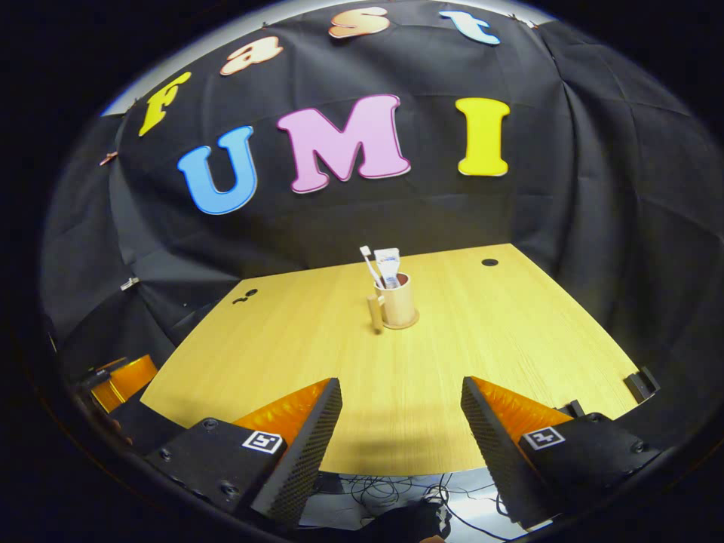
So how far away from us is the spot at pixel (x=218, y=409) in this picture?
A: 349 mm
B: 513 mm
A
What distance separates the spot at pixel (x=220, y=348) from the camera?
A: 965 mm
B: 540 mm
B
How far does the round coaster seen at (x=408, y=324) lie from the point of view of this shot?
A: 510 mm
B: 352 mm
A
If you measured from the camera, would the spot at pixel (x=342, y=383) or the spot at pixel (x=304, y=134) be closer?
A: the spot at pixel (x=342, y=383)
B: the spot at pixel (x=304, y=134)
A
